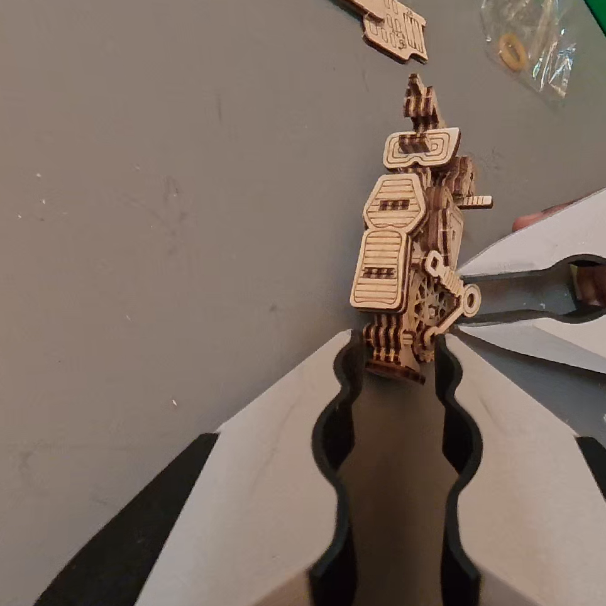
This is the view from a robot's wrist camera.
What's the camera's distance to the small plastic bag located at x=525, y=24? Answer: 286 mm.
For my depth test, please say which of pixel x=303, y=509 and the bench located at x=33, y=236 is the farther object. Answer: The bench located at x=33, y=236.
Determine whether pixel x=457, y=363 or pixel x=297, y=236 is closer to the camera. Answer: Pixel x=457, y=363.
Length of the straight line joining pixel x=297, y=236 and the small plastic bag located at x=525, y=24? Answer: 217 mm.
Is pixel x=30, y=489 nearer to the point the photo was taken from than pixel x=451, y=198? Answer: Yes.
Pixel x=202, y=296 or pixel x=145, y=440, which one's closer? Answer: Pixel x=145, y=440.
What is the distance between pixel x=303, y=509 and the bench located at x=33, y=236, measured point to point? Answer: 89 mm.
